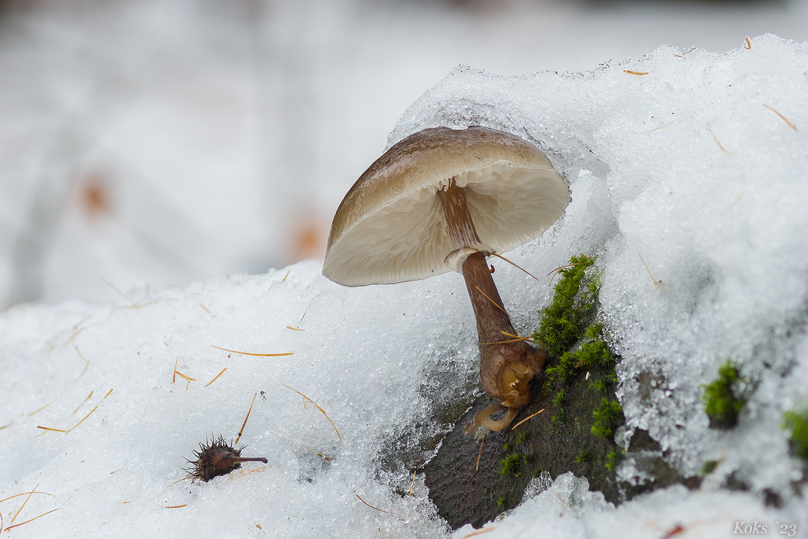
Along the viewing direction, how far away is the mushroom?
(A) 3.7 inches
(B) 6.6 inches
B
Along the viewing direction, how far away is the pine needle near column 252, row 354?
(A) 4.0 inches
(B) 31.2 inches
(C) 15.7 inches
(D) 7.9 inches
D
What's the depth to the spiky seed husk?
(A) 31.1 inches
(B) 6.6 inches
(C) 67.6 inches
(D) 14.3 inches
B
